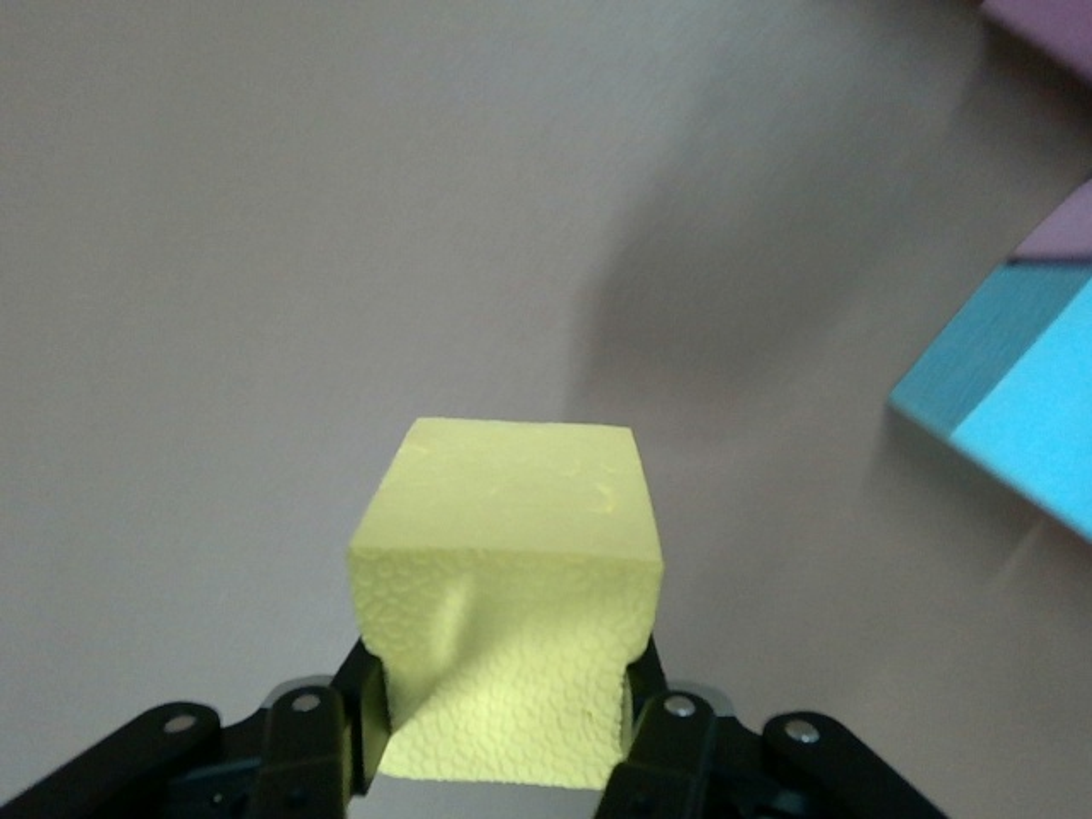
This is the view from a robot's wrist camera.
If the goal is to get the light blue block at (1002, 383) farther from the photo's vertical midline, should I tap its right or left side?

Left

To bring the light blue block at (1002, 383) to the middle of the view, should the image content be dragged right or left?

Left

Moving your eyes downward from the top of the picture, which do you hit first: the yellow block at (505, 563) or the light blue block at (1002, 383)?

The light blue block

